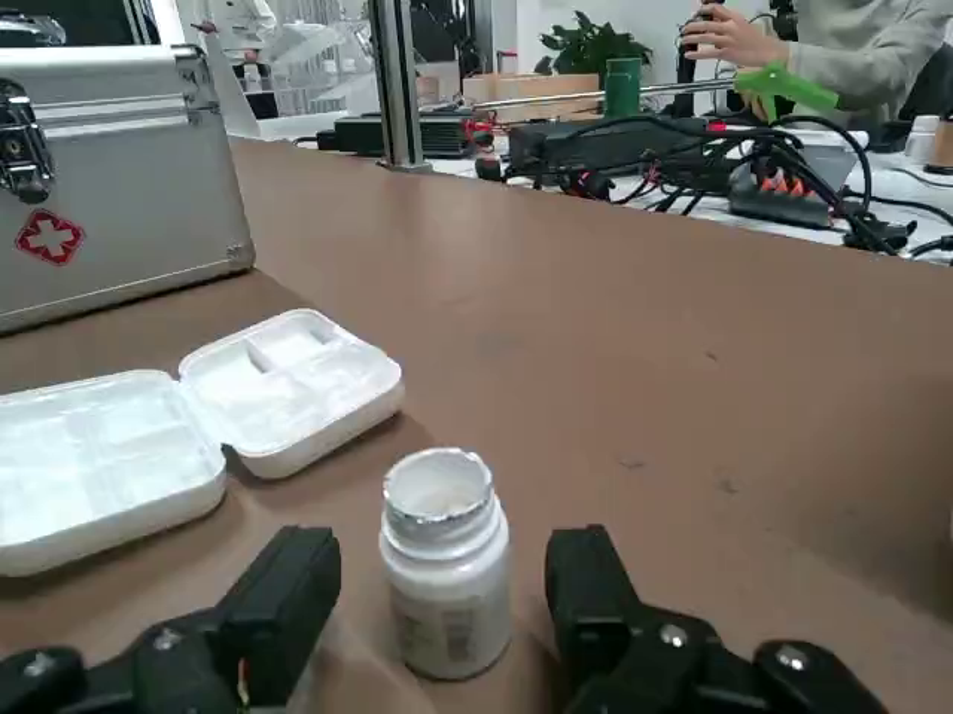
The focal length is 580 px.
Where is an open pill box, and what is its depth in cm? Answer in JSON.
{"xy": [180, 426], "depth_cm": 23.9}
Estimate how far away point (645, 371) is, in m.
0.288
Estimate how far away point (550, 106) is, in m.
1.261
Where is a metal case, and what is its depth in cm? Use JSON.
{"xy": [110, 171], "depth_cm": 36.3}
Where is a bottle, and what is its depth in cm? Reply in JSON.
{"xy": [438, 558], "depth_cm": 13.1}
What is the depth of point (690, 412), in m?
0.254
